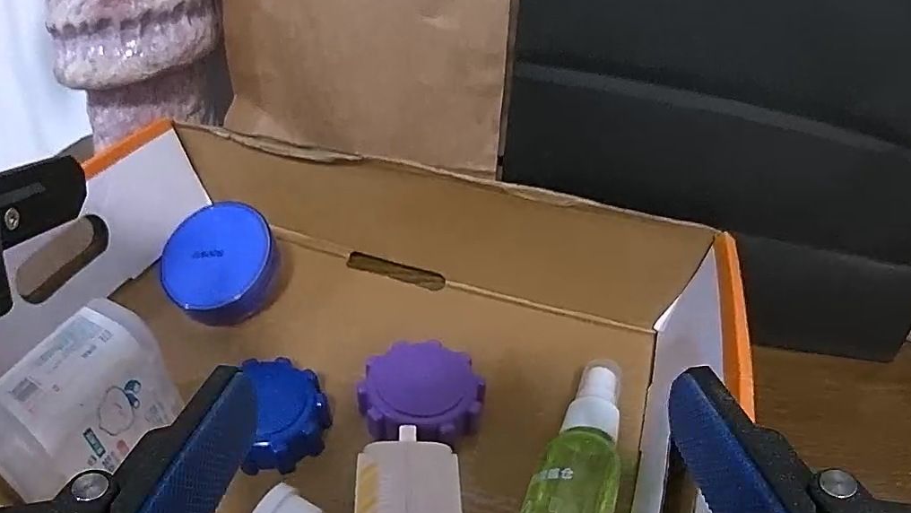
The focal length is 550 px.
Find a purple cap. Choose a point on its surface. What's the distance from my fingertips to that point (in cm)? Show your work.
Where the fingertips would meet: at (469, 366), depth ≈ 12.9 cm
Purple cap: at (421, 391), depth ≈ 21.3 cm
Forward = object depth - fingertip depth = 21.3 - 12.9 = 8.4 cm
Right of the fingertips ≈ -1.8 cm
Down from the fingertips ≈ 3.4 cm
Straight-line distance = sqrt(forward^2 + right^2 + down^2) = sqrt(8.4^2 + (-1.8)^2 + 3.4^2) = 9.2 cm
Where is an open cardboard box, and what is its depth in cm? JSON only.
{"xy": [527, 207], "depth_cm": 25.4}
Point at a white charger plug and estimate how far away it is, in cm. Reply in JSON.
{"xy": [408, 503], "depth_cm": 14.7}
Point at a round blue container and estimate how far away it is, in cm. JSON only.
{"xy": [218, 265], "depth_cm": 25.4}
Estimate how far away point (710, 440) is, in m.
0.086
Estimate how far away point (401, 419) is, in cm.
20.1
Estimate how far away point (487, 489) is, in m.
0.193
